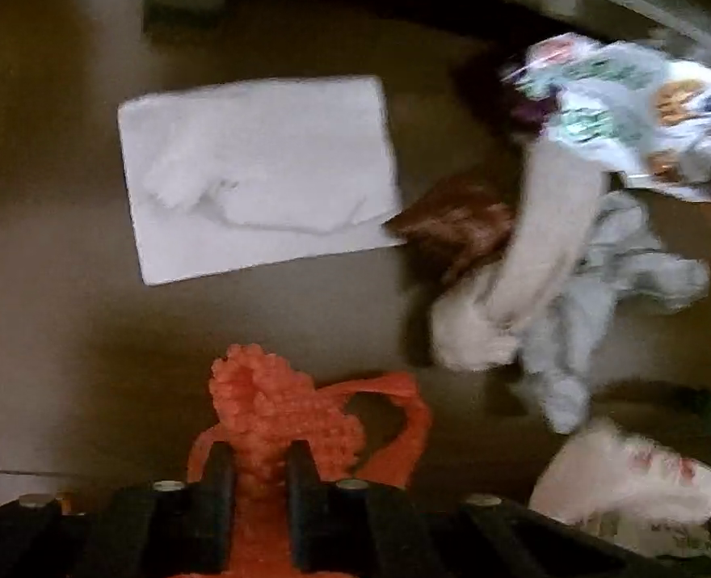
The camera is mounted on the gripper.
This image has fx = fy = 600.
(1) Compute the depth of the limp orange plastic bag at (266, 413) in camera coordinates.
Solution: Roughly 13.7 cm.
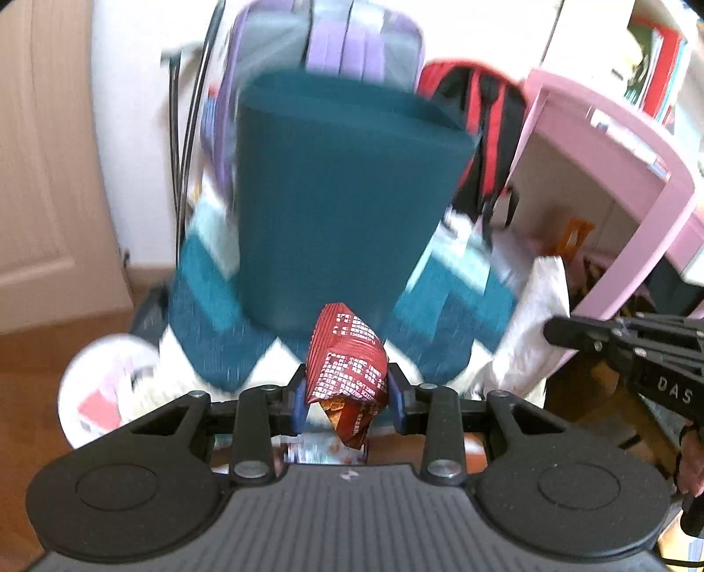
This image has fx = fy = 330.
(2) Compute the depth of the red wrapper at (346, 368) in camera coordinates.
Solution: Roughly 12.6 cm.
